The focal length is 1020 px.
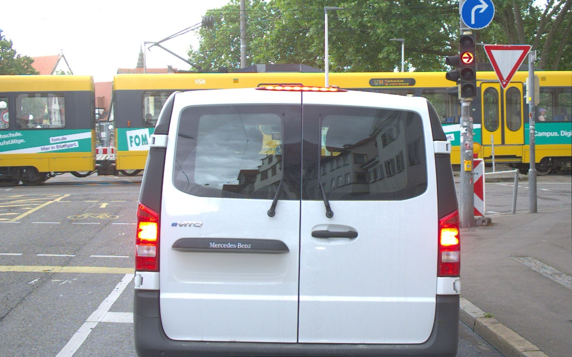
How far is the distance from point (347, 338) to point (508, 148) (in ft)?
93.4

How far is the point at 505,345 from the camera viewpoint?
307 inches

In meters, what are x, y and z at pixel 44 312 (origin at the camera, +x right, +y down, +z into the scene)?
(-2.19, 1.25, 9.31)

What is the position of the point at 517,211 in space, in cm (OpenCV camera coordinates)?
(511, 81, 2233)

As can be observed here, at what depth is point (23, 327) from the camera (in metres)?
8.58

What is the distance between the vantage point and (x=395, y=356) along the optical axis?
5418mm

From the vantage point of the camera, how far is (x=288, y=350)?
5.47 m

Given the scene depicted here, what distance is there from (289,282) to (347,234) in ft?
1.31

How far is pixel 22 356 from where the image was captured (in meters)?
7.42

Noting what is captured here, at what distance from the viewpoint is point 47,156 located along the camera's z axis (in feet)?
103

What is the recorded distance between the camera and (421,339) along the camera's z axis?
5527 millimetres

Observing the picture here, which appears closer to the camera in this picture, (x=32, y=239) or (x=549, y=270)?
(x=549, y=270)

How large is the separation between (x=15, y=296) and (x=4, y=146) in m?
22.0

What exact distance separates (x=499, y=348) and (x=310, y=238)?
3.07 metres

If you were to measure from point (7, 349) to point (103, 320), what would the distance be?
1.30 meters

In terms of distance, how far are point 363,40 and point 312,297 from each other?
39.4 metres

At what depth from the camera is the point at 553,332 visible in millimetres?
8208

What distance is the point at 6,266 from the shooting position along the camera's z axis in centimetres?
1236

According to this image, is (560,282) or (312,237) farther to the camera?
(560,282)

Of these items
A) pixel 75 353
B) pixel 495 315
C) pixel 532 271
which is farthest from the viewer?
pixel 532 271

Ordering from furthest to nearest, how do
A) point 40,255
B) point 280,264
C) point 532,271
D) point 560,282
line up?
point 40,255 → point 532,271 → point 560,282 → point 280,264

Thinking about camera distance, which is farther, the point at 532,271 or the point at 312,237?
the point at 532,271

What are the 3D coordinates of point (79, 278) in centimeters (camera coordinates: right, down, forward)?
(-230, 116, 1145)
